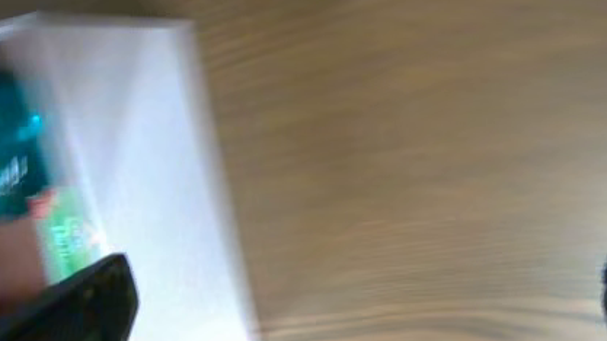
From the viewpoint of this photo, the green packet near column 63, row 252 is 26.7 centimetres away.
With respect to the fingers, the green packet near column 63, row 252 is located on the left.
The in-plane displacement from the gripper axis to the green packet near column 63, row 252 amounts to 16.9 centimetres left and 11.5 centimetres down.
